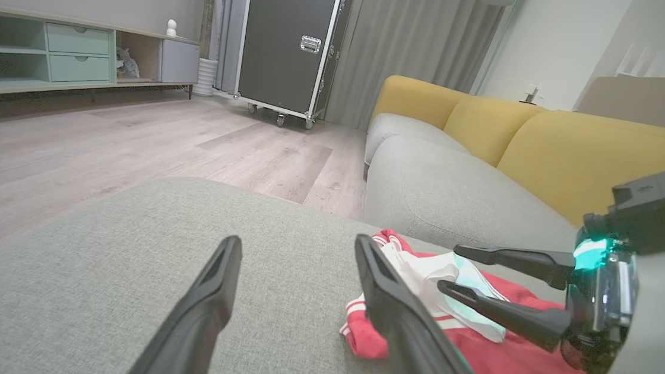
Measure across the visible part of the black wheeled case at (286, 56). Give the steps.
Real size ≈ 70.9 cm
Edges: (241, 50), (327, 62)
Apparent size = √((327 − 241)² + (62 − 50)²) = 87 px
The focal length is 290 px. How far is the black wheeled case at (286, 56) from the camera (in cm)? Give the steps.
Depth = focal length × real size / apparent size = 290 × 70.9 / 87 = 236.3 cm
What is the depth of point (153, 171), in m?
1.252
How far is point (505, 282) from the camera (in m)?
0.315
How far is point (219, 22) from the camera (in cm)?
321.3
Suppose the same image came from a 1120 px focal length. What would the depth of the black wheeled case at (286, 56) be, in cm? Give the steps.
Depth = focal length × real size / apparent size = 1120 × 70.9 / 87 = 912.7 cm
